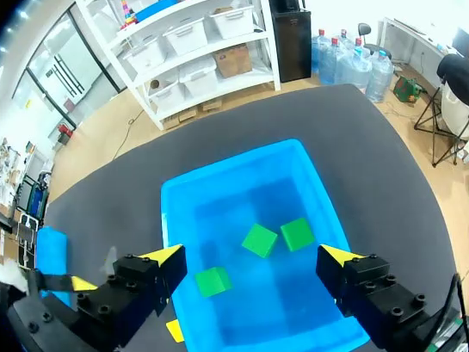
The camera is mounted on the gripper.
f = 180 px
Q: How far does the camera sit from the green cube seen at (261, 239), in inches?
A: Somewhere near 7.5 in.
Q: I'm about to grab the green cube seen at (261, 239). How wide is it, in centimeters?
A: Maybe 3.0 cm.
